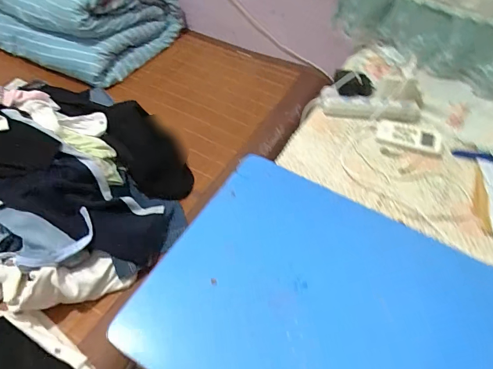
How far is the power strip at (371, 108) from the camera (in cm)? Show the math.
Edge pixels: (320, 104), (420, 111)
Actual size across the line of sight ≈ 21.7 cm
Size in pixels = sqrt((420 - 320)^2 + (111 - 104)^2) = 100 px
Focal length ≈ 370 px
Distance from the camera = focal length * actual size / size in pixels = 370 * 21.7 / 100 = 80.3 cm
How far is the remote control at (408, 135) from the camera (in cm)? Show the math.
Edge pixels: (375, 129), (442, 144)
Actual size across the line of sight ≈ 14.4 cm
Size in pixels = sqrt((442 - 375)^2 + (144 - 129)^2) = 69 px
Distance from the camera = focal length * actual size / size in pixels = 370 * 14.4 / 69 = 77.2 cm
